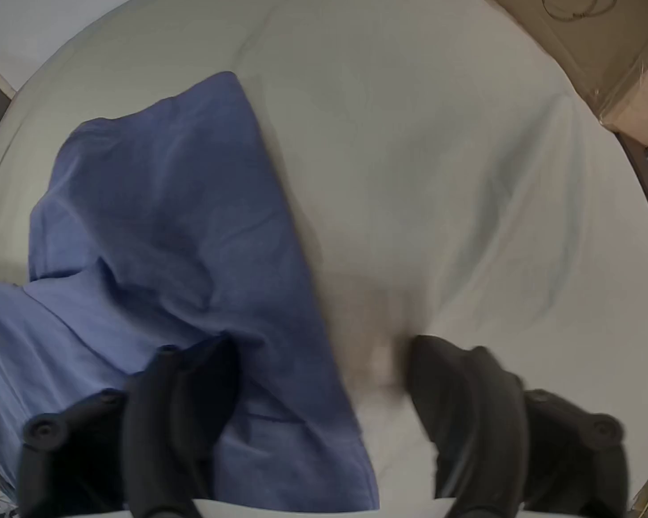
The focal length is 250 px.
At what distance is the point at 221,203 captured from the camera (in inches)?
4.43

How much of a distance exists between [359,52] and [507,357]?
0.210 metres

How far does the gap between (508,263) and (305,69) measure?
0.167m

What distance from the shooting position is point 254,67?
5.38 inches

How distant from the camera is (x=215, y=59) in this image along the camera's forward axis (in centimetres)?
14.2

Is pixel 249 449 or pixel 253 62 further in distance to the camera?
pixel 253 62

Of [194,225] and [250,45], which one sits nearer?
[194,225]

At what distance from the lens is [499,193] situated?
0.112 m

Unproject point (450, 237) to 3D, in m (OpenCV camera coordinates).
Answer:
(0.059, -0.009, 0.108)

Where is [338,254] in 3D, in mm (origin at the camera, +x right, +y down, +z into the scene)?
(6, -2, 108)

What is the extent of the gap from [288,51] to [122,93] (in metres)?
0.155

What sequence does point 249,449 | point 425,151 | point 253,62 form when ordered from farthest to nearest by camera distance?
1. point 253,62
2. point 425,151
3. point 249,449

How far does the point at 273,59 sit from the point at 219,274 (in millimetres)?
150

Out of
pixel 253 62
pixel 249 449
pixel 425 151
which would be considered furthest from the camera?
pixel 253 62

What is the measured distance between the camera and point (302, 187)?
115mm

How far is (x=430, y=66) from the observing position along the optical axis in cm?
13.4

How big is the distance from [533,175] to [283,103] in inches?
6.29

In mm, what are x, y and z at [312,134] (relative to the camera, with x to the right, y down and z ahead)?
(-6, -65, 122)

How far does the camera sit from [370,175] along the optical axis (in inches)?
4.54

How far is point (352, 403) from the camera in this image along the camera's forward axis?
3.85 inches

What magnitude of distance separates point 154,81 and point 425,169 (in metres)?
0.219

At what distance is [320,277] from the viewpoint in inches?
4.18

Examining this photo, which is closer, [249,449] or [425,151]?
[249,449]
